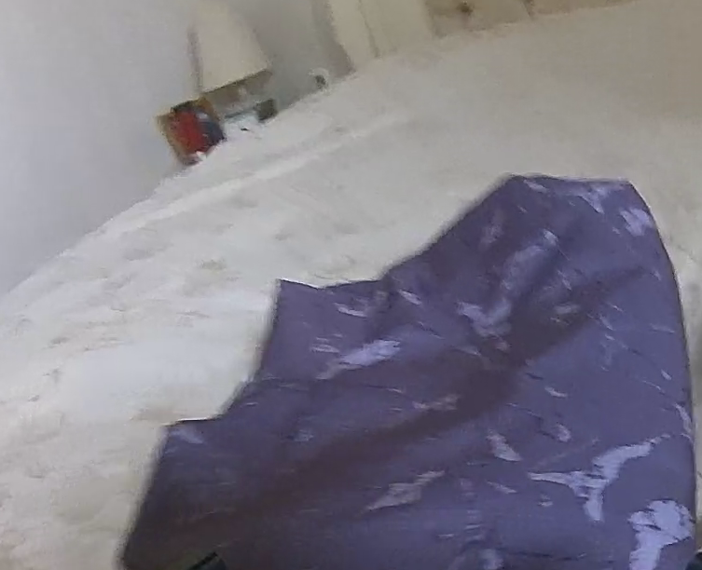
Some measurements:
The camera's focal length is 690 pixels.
- farther one between the spot at pixel (202, 195) and the spot at pixel (184, 89): the spot at pixel (184, 89)
- larger camera distance the spot at pixel (213, 455) or the spot at pixel (228, 369): the spot at pixel (228, 369)
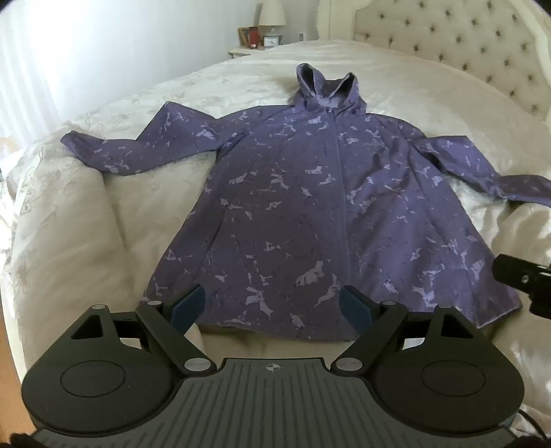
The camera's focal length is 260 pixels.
- farther one between the spot at pixel (267, 33) and the spot at pixel (414, 284): the spot at pixel (267, 33)
- larger camera distance the spot at pixel (300, 21) or the spot at pixel (403, 232): the spot at pixel (300, 21)
